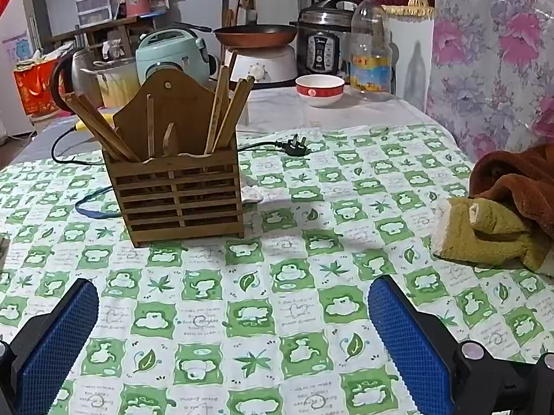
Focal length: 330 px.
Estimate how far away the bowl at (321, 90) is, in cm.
76.3
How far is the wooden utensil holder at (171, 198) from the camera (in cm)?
37.6
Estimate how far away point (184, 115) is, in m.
0.377
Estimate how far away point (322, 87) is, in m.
0.719
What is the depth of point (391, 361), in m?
0.234
